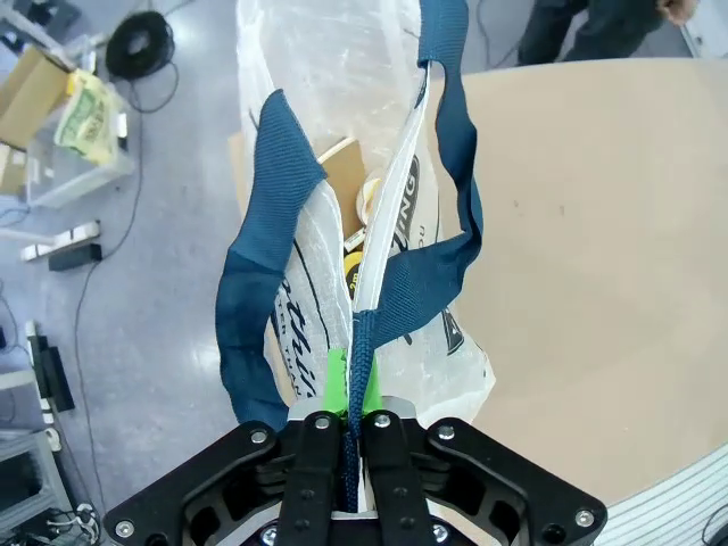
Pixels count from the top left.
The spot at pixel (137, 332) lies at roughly 1.4 metres from the camera.
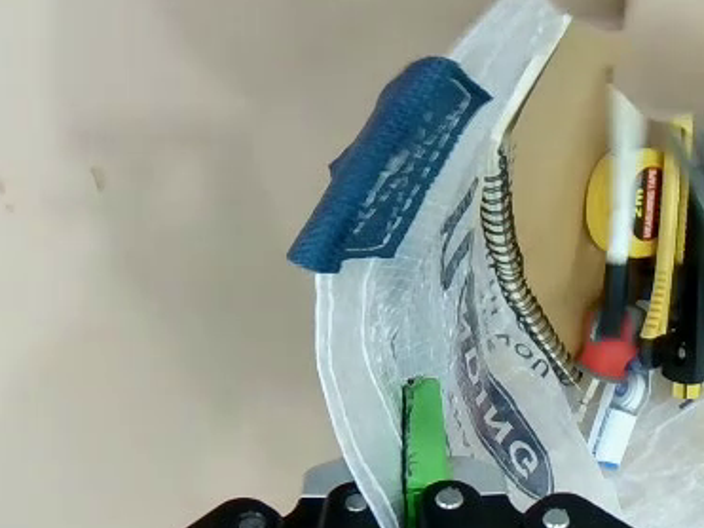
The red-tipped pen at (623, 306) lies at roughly 0.3 metres from the camera.
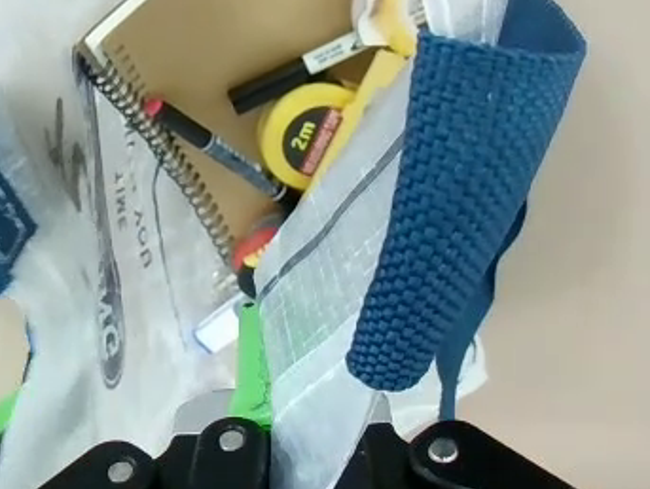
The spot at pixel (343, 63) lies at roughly 0.3 metres from the camera.
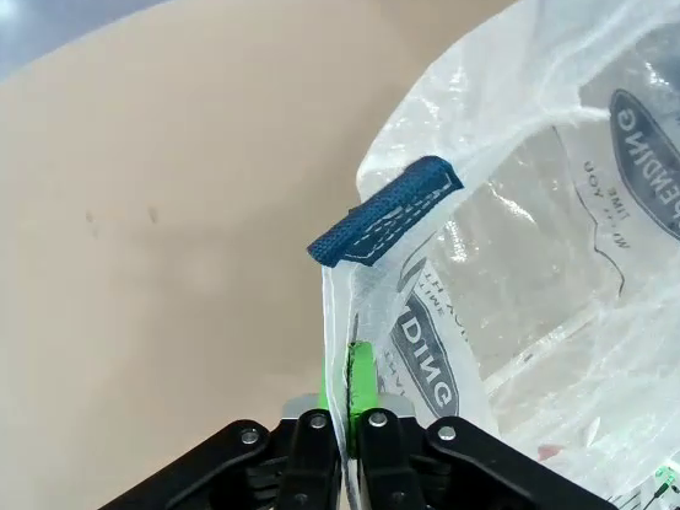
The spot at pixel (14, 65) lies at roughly 0.3 metres from the camera.
